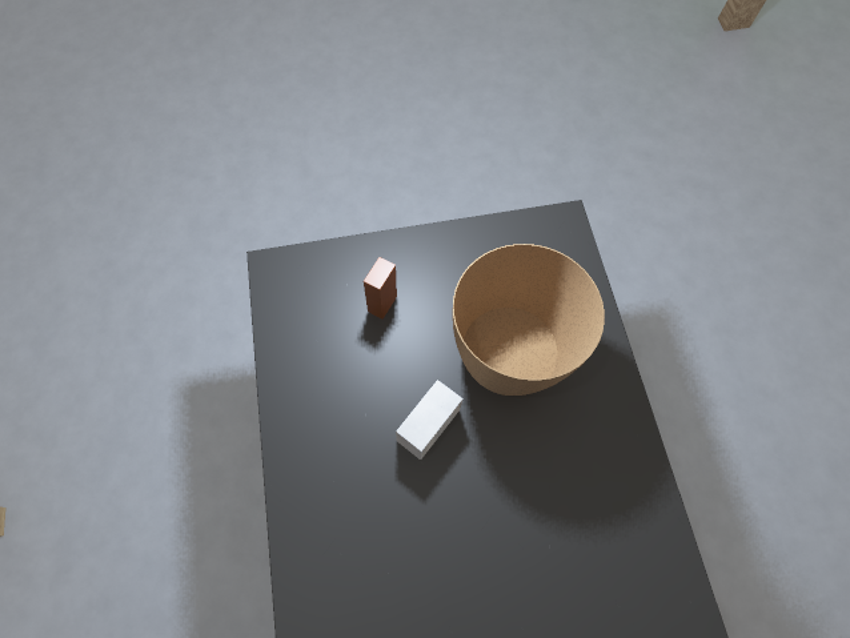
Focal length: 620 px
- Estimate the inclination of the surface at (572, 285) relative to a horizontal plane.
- approximately 84°
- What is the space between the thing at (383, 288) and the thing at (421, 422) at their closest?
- approximately 178 mm
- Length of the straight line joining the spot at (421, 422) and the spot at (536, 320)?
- approximately 323 mm
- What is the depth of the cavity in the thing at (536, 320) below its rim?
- approximately 191 mm
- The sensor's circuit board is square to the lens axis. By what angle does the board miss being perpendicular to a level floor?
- approximately 67°
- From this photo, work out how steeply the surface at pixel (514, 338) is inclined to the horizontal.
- approximately 0°
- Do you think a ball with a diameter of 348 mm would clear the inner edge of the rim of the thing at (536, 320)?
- no
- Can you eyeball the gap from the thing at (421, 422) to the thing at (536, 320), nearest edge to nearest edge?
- approximately 44 mm
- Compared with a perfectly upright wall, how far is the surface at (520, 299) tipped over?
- approximately 14°
